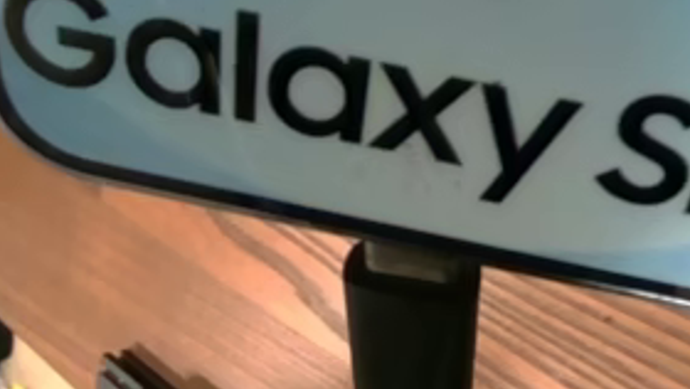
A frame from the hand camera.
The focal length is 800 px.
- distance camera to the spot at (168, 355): 0.528 meters
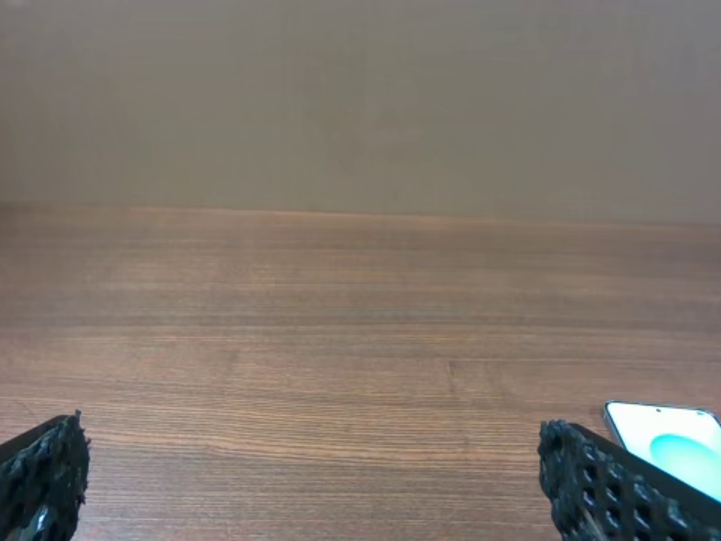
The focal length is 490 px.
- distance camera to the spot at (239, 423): 0.317 meters
